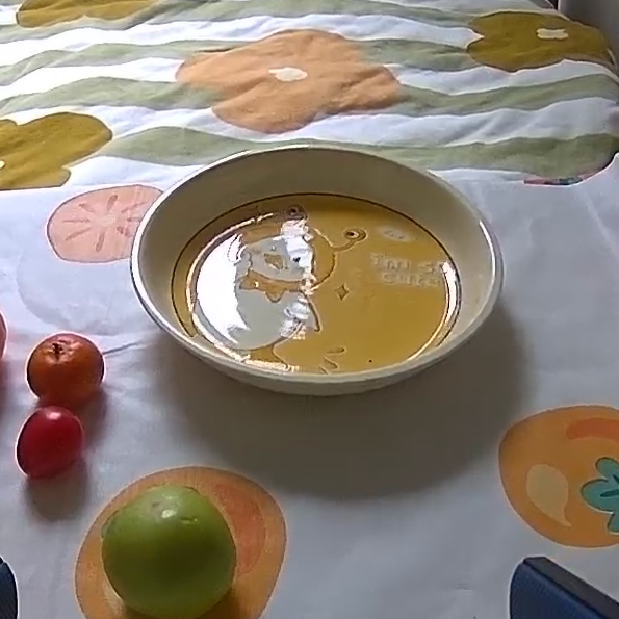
[request] Within the frame, could more equal-width items be lined up side by side to the right of the green apple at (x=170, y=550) than to its left?
[reply] yes
[request] Rotating the image by a full turn, which half holds the green apple, left or right?
[reply] left
